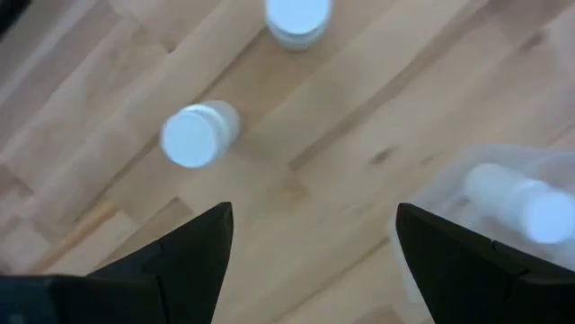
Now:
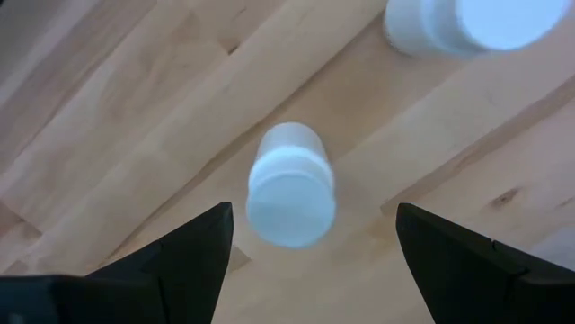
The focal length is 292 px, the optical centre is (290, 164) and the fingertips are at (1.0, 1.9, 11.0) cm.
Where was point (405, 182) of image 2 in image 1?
[304, 143]
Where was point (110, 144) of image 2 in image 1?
[87, 119]
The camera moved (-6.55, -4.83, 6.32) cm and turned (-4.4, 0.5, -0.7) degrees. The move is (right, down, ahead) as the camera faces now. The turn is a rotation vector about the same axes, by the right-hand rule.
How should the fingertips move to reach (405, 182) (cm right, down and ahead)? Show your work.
In image 1: (304, 143)
Lens distortion: small
Without the rotation = (304, 143) rotated by (4.4, -0.5, 0.7) degrees = (302, 120)
Disparity in x = 302 − 405 = -103 px
Pixels from centre = 302 − 290 = 12 px
Depth = (focal length × move right − pixels from centre × move ahead) ÷ disparity = (292 × (-6.55) − 12 × 6.32) ÷ (-103) = (-1912.6 − 75.84) ÷ (-103) = -1988.44 ÷ (-103) = 19.3 cm
Right of the camera = (x − centre x) × depth ÷ focal length = (405 − 290) × 19.3 ÷ 292 = 7.6 cm
Down from the camera = (y − centre y) × depth ÷ focal length = (182 − 164) × 19.3 ÷ 292 = 1.2 cm
From the fingertips = (right, down, depth) − fingertips = (7.6, 1.2, 19.3) − (1.0, 1.9, 11.0) = (6.6, -0.7, 8.3) cm
Would the fingertips close on that exact spot? no
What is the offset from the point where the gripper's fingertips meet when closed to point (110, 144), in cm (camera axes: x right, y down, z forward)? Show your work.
In image 1: (87, 119)
Lens distortion: small
Without the rotation = (87, 119) rotated by (4.4, -0.5, 0.7) degrees = (81, 93)
Disparity in y = 93 − 144 = -51 px
Pixels from centre = 93 − 164 = -71 px
Depth = (focal length × move down − pixels from centre × move ahead) ÷ disparity = (292 × (-4.83) − (-71) × 6.32) ÷ (-51) = (-1410.36 − (-448.72)) ÷ (-51) = -961.64 ÷ (-51) = 18.9 cm
Right of the camera = (x − centre x) × depth ÷ focal length = (110 − 290) × 18.9 ÷ 292 = -11.7 cm
Down from the camera = (y − centre y) × depth ÷ focal length = (144 − 164) × 18.9 ÷ 292 = -1.3 cm
From the fingertips = (right, down, depth) − fingertips = (-11.7, -1.3, 18.9) − (1.0, 1.9, 11.0) = (-12.7, -3.2, 7.9) cm
Would the fingertips close on that exact spot? no
